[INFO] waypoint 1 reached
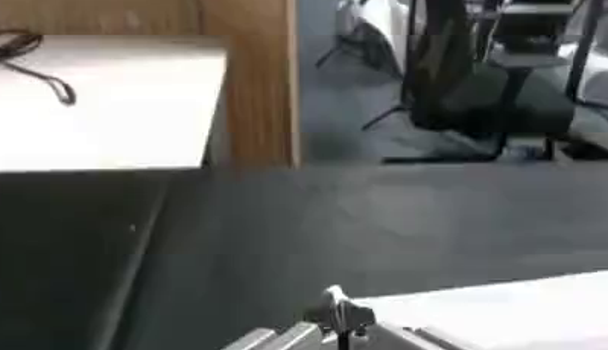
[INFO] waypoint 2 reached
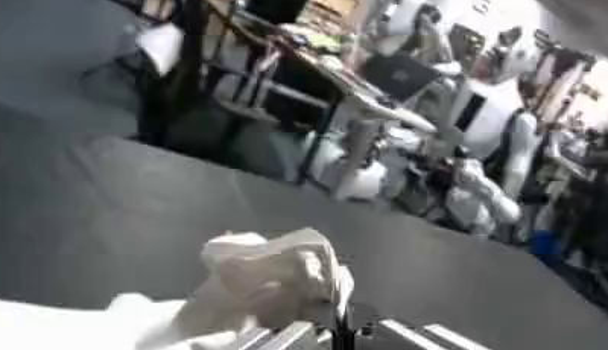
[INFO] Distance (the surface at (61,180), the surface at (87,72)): 126 inches
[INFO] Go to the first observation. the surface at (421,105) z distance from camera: 67 inches
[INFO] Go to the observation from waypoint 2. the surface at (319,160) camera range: 122 inches
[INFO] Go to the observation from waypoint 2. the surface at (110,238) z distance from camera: 17 inches
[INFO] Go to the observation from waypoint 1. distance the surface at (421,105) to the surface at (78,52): 43 inches
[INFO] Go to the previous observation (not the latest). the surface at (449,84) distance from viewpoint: 63 inches
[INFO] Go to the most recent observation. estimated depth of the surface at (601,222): 138 inches
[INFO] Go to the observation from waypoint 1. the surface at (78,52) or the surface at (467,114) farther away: the surface at (467,114)
